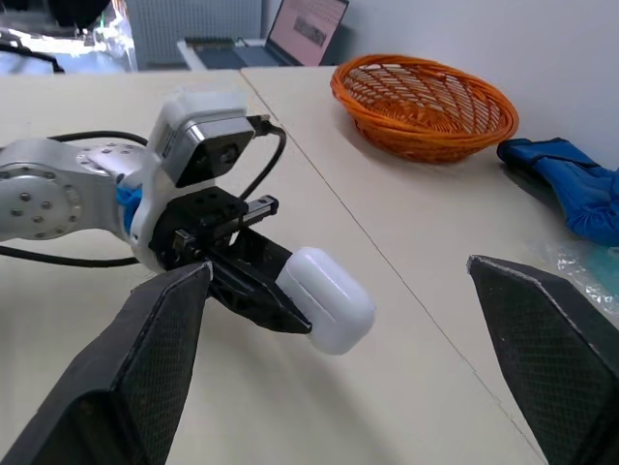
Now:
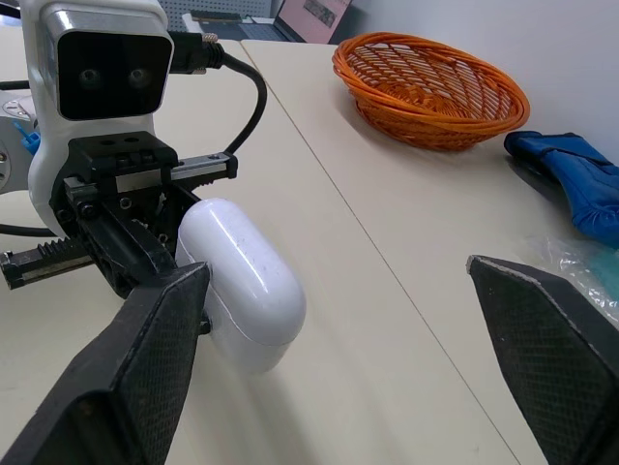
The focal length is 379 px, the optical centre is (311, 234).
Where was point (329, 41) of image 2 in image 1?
[321, 60]
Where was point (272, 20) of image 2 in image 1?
[263, 42]
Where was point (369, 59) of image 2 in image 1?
[364, 80]
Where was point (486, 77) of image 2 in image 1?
[474, 90]
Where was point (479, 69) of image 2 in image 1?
[467, 82]
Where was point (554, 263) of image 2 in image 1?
[553, 264]
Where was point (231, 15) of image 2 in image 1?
[224, 39]
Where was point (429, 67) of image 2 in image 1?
[421, 83]
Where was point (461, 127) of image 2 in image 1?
[456, 142]
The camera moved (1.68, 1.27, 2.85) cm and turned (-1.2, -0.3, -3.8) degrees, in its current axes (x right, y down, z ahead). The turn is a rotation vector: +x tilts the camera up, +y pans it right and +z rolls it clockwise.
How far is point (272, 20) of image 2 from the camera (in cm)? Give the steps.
Match in image 1: (263, 42)
Lens distortion: small
Without the rotation = (263, 42) rotated by (1.2, 0.3, 3.8) degrees = (278, 29)
Disparity in y = 29 - 20 = 9 px, too small to triangulate
Depth by eye: about 111.2 cm
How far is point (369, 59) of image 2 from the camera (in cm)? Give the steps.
Match in image 1: (364, 80)
Lens distortion: small
Without the rotation = (364, 80) rotated by (1.2, 0.3, 3.8) degrees = (377, 75)
Disparity in y = 75 - 59 = 16 px
Pixels from centre = 75 - 234 = -159 px
Depth = (focal length * move down - pixels from centre * move ahead) / disparity = (379 * 1.27 - (-159) * 2.85) / 16 = (481.33 - (-453.15)) / 16 = 934.48 / 16 = 58.4 cm
